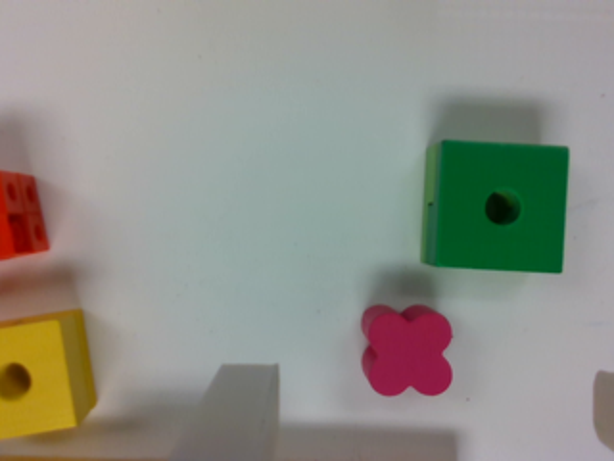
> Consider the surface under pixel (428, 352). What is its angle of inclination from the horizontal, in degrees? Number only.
0
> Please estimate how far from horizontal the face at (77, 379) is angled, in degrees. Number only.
88
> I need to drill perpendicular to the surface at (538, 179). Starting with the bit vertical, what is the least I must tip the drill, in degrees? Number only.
1
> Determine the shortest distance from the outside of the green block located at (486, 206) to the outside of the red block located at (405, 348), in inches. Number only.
0.8
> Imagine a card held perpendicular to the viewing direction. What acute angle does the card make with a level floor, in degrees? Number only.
3
